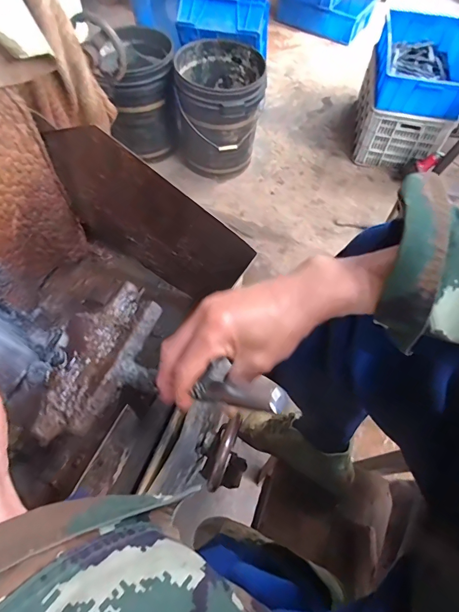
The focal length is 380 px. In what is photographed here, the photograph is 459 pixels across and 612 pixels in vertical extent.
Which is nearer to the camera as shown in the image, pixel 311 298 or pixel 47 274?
pixel 311 298

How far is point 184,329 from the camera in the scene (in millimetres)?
313

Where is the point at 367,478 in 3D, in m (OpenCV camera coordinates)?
(0.255, 0.319, 0.707)

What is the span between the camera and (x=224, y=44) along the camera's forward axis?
1.623 metres

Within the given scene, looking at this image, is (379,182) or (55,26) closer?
(55,26)

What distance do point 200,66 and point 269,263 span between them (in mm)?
936

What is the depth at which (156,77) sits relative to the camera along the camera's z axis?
5.157 feet

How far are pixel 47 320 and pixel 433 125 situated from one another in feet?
5.834

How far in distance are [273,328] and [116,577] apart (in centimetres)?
18.1

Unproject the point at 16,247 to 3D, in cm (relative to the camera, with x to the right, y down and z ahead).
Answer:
(-28.5, -7.9, 51.2)

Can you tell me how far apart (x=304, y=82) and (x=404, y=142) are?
0.963 m

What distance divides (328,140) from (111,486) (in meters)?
2.070

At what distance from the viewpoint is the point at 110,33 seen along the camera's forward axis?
27.21 inches

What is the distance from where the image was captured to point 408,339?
32.2cm

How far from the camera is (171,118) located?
5.552ft

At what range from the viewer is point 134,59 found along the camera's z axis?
1.777 m

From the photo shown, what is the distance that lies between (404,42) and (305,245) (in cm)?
119.8

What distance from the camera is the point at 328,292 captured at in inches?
11.77

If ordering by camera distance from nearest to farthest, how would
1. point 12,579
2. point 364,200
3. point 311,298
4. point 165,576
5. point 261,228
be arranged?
point 12,579 → point 165,576 → point 311,298 → point 261,228 → point 364,200

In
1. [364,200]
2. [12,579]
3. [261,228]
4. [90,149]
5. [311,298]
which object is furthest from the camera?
[364,200]

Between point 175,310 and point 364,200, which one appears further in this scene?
point 364,200

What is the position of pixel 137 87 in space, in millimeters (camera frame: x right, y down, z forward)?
(-377, -893, 1566)

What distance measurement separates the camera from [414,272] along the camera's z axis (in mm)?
269
